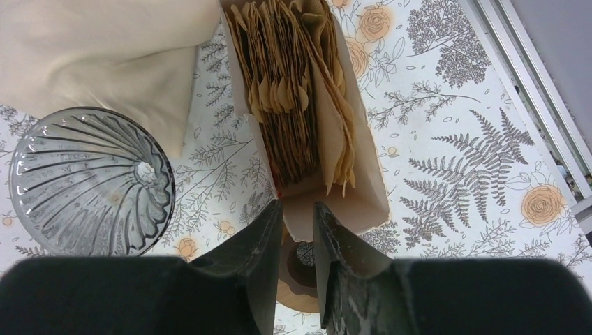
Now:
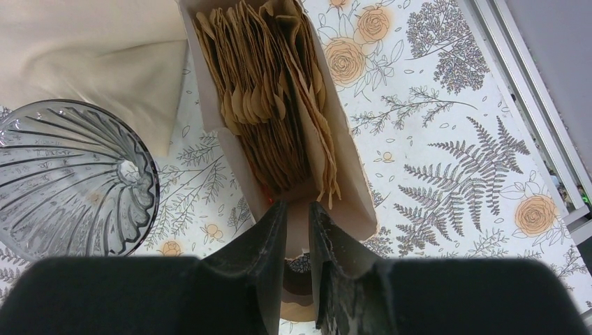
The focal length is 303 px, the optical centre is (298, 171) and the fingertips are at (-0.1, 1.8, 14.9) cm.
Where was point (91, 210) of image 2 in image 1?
[111, 210]
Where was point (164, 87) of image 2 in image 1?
[176, 91]
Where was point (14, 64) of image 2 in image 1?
[40, 75]
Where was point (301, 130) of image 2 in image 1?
[317, 124]
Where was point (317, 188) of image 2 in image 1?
[325, 182]
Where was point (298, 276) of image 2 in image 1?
[308, 269]
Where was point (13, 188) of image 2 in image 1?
[40, 191]
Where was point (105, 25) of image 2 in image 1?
[120, 36]
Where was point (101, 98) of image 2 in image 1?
[119, 104]
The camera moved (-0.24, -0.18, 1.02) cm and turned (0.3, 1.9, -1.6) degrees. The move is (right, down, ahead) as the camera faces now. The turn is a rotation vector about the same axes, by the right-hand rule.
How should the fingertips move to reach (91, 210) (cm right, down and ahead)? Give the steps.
In image 1: (111, 210)
Lens distortion: small
Without the rotation = (111, 210) rotated by (-0.3, -1.9, 1.6) degrees = (96, 207)
Disparity in x = 96 - 91 = 5 px, too small to triangulate
Depth: about 26.3 cm
Right of the camera: about -18.3 cm
Down from the camera: about 3.5 cm
From the fingertips = (right, down, depth) - fingertips = (-18.3, 3.5, 26.3) - (-0.1, 1.8, 14.9) = (-18.2, 1.7, 11.4) cm
Would the fingertips close on that exact spot? no
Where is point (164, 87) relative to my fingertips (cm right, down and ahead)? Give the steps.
In image 1: (176, 91)
Lens distortion: small
Without the rotation = (176, 91) rotated by (-0.3, -1.9, 1.6) degrees = (167, 88)
Disparity in x = 167 - 164 = 3 px, too small to triangulate
Depth: about 24.0 cm
Right of the camera = (x - centre x) * depth / focal length = (164 - 298) * 24.0 / 303 = -10.6 cm
Down from the camera = (y - centre y) * depth / focal length = (87 - 171) * 24.0 / 303 = -6.7 cm
From the fingertips = (right, down, depth) - fingertips = (-10.6, -6.7, 24.0) - (-0.1, 1.8, 14.9) = (-10.5, -8.5, 9.1) cm
Would the fingertips close on that exact spot? no
